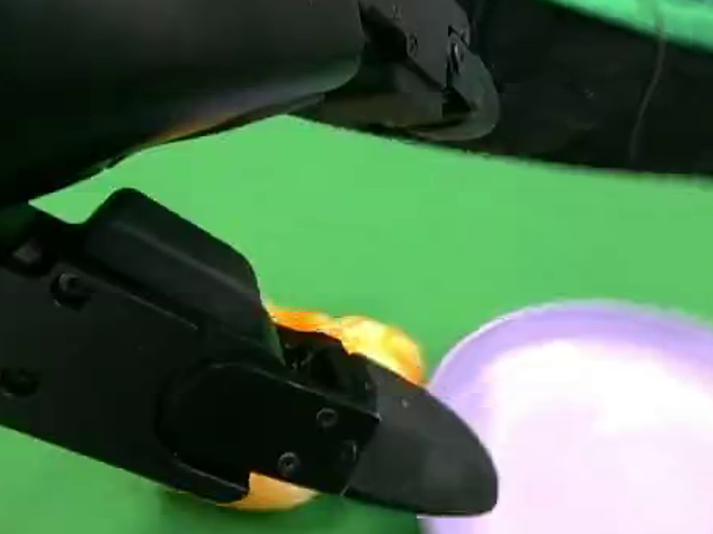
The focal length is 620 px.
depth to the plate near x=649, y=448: 25 cm
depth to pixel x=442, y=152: 52 cm
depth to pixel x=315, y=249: 37 cm
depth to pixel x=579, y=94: 82 cm
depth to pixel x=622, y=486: 24 cm
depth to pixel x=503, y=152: 88 cm
